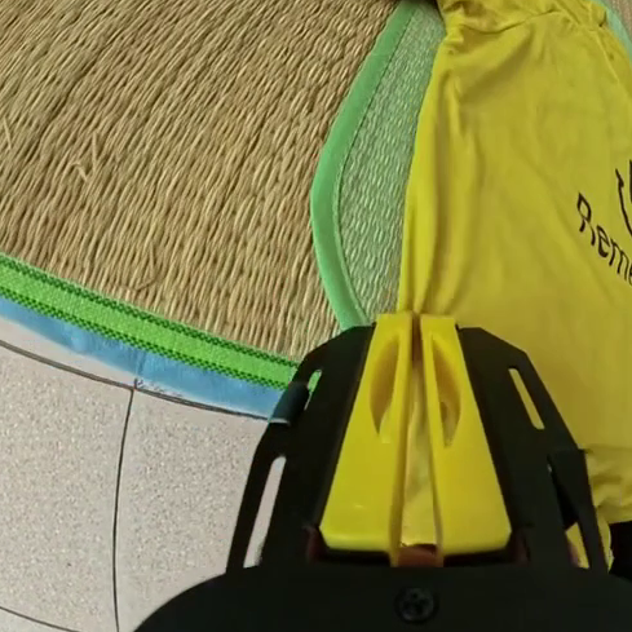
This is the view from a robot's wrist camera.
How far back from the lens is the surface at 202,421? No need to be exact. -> approximately 0.89 m
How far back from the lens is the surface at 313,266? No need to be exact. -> approximately 0.22 m
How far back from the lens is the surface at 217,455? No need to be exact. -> approximately 0.89 m
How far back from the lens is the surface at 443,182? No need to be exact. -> approximately 0.25 m
